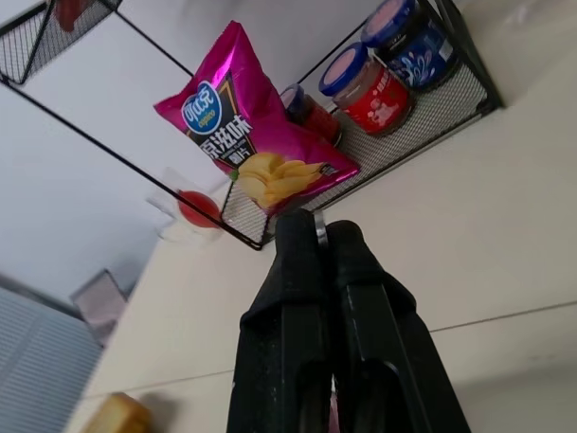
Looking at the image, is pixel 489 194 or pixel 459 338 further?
pixel 489 194

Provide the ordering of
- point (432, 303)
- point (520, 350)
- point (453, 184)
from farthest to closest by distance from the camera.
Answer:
point (453, 184), point (432, 303), point (520, 350)

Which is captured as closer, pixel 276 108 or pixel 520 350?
pixel 520 350

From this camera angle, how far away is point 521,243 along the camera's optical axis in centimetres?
21.9

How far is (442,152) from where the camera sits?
0.317m

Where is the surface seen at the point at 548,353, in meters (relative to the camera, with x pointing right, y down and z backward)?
(0.124, 0.066, -0.178)

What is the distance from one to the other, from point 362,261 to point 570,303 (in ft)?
0.542

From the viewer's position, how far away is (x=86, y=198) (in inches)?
36.06

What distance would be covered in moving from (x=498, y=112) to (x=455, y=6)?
20.4cm

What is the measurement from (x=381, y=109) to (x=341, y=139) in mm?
104

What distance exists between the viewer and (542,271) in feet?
0.659

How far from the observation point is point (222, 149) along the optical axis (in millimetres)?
398

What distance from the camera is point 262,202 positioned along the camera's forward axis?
442 millimetres

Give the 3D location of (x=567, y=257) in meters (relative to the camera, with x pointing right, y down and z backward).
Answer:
(0.146, 0.021, -0.195)

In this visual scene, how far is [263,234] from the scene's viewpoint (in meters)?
0.484

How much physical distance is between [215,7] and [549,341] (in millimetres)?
530

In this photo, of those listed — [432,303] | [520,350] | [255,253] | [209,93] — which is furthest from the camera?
[255,253]

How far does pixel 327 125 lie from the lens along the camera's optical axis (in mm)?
460

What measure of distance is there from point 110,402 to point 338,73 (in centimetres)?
47.0

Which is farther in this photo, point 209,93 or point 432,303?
point 209,93

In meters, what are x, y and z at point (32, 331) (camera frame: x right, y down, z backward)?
(-1.021, 0.458, -1.445)

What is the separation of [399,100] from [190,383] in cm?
38.6

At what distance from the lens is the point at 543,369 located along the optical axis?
0.578ft
